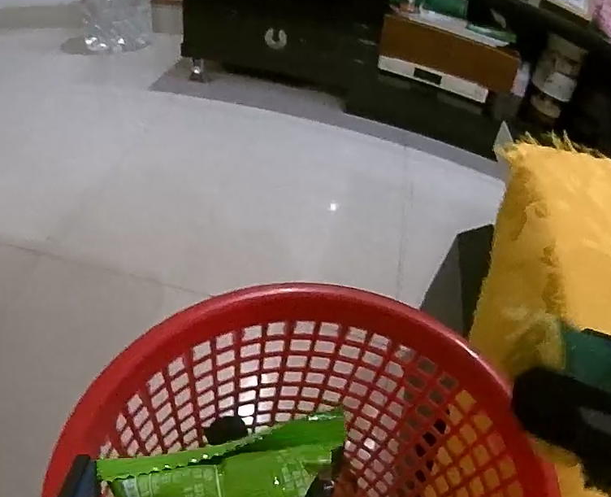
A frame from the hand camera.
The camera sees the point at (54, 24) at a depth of 163.3 cm.
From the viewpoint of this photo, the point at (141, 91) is 122.1 cm away.
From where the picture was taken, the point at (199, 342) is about 20.9 cm away.
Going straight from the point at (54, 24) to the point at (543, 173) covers 185.0 cm.
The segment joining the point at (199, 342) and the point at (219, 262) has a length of 59.4 cm.
